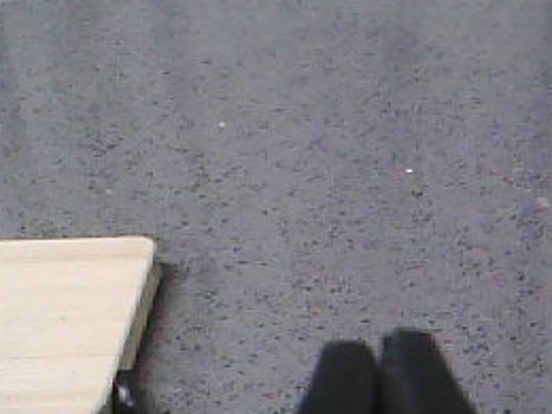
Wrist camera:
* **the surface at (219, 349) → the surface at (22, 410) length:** 0.081 meters
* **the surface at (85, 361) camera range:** 0.408 meters
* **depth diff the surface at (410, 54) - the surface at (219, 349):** 0.214 meters
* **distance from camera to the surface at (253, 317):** 0.448 meters
